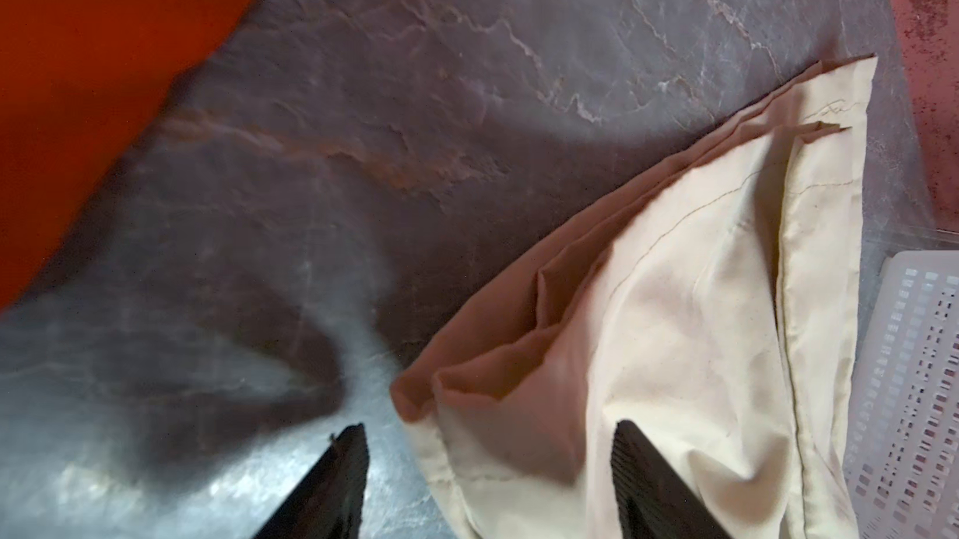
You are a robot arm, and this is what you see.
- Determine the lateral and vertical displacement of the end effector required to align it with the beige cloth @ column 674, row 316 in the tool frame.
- 8.0 cm to the right / 2.1 cm down
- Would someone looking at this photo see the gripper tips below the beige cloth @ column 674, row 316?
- yes
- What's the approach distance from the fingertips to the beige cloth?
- 6.9 cm
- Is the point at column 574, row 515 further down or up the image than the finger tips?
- down
